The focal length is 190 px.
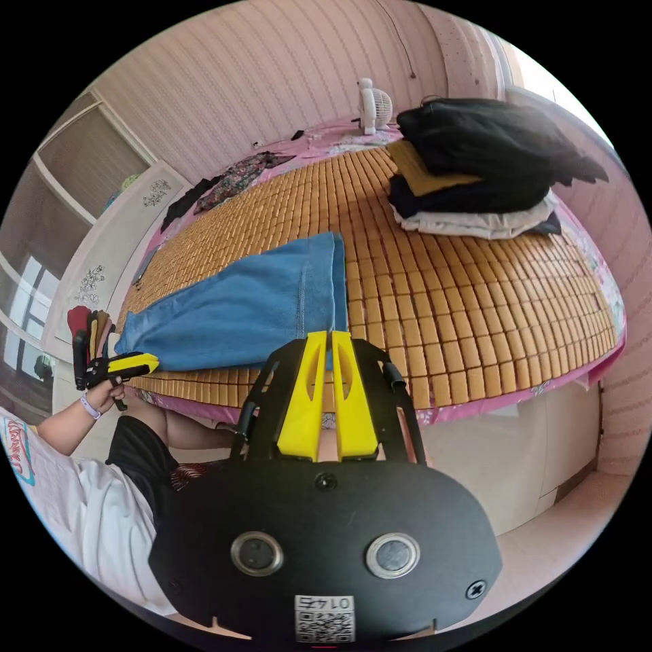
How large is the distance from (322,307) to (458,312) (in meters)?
0.178

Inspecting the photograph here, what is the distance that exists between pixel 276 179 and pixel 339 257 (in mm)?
544

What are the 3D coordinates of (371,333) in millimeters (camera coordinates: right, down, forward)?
(55, 0, 232)

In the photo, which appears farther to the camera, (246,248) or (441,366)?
(246,248)

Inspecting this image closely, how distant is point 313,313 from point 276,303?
0.066m

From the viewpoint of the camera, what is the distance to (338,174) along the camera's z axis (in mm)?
422

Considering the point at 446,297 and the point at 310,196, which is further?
the point at 310,196

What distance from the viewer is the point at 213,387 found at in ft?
0.920

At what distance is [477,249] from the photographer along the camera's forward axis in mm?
219

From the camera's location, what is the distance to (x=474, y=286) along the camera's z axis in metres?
0.207

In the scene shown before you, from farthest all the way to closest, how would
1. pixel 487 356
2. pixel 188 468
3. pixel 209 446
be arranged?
pixel 209 446
pixel 188 468
pixel 487 356

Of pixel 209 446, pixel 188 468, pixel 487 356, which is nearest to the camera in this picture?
pixel 487 356

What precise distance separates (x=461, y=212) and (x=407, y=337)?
0.222m

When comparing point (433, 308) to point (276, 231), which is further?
point (276, 231)

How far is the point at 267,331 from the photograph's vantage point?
26.5cm

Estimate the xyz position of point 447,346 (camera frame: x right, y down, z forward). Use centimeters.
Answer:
(13.9, 1.5, 19.5)

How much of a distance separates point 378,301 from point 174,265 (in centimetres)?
75.7

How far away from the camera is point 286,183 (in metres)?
0.498

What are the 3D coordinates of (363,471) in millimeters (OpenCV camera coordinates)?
(10, 40, 45)

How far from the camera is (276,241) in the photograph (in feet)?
1.215

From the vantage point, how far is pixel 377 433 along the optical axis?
61mm

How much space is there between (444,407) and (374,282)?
184mm

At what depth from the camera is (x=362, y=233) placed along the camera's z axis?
29.9cm
